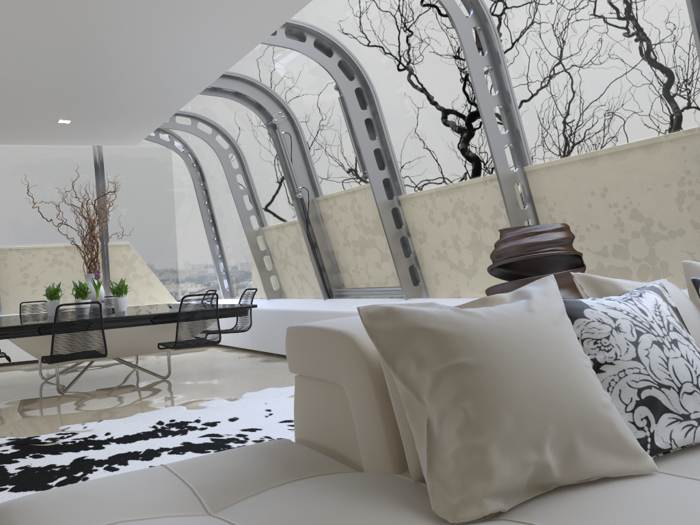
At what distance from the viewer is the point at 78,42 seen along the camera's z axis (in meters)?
4.63

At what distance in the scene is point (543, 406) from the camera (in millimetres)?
1353

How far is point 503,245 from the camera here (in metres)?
3.64

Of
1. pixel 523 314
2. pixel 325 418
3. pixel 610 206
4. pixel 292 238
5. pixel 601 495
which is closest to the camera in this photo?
pixel 601 495

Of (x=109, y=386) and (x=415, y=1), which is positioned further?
(x=109, y=386)

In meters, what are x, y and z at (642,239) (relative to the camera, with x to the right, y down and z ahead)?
(1.95, -0.15, 4.03)

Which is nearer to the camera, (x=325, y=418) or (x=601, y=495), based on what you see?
(x=601, y=495)

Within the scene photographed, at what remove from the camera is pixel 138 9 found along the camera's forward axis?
4.15m

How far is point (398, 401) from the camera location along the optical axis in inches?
61.9

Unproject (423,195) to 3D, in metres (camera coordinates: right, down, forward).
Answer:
(0.68, -0.62, 5.59)

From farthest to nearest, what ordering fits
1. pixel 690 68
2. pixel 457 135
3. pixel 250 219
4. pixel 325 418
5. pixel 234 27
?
1. pixel 250 219
2. pixel 457 135
3. pixel 234 27
4. pixel 690 68
5. pixel 325 418

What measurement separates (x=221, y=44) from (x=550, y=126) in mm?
2625

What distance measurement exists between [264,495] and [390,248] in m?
4.45

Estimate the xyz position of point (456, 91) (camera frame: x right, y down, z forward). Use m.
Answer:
(0.87, -1.40, 4.96)

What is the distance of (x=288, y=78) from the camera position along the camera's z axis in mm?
6428

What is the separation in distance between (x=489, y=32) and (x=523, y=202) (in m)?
1.31

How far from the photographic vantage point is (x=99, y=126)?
702 cm

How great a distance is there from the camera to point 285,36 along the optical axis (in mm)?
5321

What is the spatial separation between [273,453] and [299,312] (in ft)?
17.8

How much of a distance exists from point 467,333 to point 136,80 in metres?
5.03

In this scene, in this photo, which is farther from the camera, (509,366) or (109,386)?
(109,386)

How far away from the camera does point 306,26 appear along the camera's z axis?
17.7 feet

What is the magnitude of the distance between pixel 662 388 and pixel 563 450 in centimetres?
42
